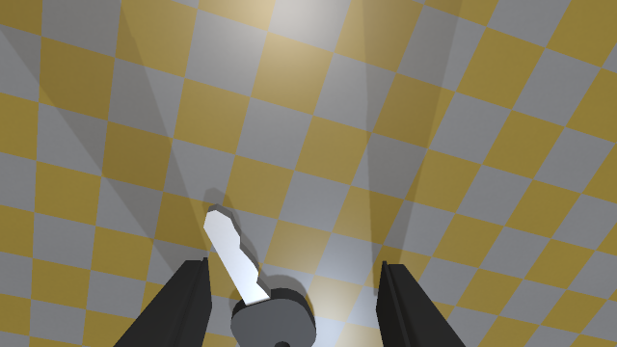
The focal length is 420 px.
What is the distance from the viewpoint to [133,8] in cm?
7.2

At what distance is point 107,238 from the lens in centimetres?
9.2

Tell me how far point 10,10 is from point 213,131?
1.55 inches

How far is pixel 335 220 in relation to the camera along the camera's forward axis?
0.305 ft

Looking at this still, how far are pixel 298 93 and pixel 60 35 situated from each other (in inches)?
1.70

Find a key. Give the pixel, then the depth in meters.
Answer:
(258,302), 0.098 meters

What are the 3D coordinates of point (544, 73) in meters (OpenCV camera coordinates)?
(0.045, -0.019, 0.080)

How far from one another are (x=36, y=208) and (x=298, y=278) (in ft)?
0.194

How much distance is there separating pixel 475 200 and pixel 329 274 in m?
0.038

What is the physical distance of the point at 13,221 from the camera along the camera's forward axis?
3.52 inches

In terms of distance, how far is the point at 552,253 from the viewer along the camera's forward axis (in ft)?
0.327

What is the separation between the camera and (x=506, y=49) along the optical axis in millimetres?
78

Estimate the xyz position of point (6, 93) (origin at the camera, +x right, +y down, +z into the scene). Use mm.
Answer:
(-56, -15, 77)

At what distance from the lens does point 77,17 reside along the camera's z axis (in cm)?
7.2

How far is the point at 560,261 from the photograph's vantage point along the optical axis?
10.1cm

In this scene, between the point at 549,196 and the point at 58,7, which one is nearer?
the point at 58,7
